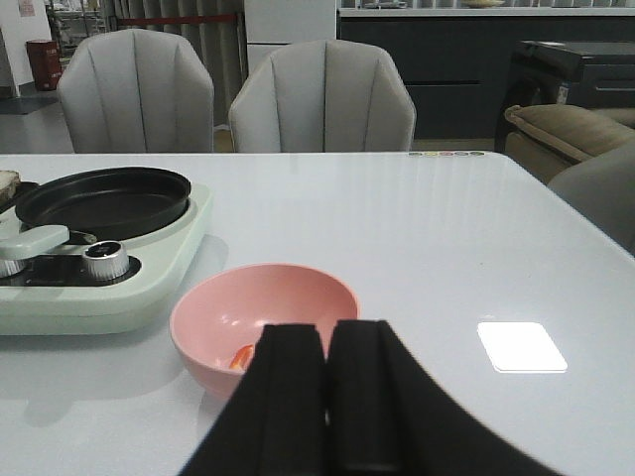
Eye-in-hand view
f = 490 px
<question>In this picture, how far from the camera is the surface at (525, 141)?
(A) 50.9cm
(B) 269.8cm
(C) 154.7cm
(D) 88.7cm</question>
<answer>C</answer>
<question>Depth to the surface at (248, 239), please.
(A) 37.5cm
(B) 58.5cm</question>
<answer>B</answer>
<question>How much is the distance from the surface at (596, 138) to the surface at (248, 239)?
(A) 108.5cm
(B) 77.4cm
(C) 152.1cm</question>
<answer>A</answer>
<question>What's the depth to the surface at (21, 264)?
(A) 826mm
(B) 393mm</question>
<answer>B</answer>
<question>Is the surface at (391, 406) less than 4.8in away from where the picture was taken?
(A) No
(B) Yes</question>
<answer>B</answer>
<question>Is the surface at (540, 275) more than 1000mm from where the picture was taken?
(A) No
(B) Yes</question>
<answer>A</answer>
